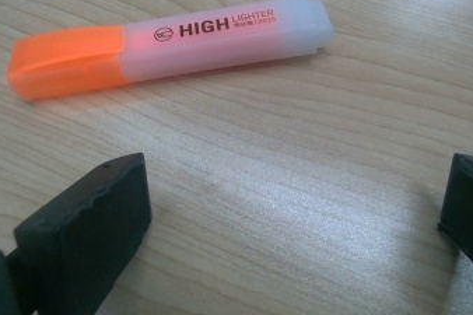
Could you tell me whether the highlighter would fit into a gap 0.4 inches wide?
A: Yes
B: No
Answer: B: No
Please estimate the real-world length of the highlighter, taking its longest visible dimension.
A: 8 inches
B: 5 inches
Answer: B: 5 inches
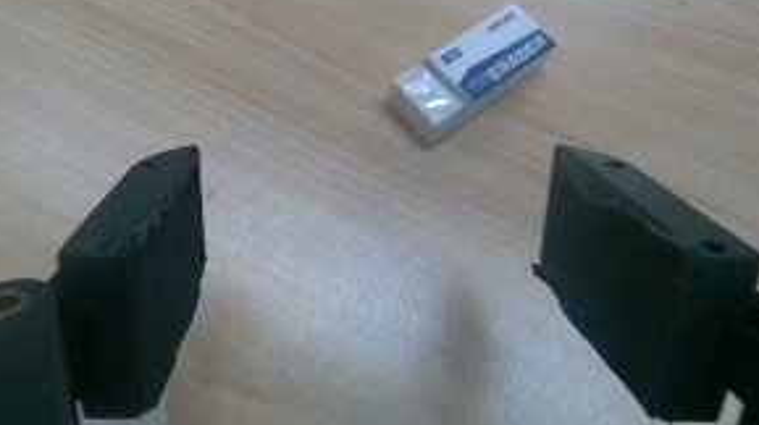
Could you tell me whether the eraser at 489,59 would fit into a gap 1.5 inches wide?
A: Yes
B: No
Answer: A: Yes
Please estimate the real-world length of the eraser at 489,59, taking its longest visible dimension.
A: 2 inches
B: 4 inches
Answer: A: 2 inches
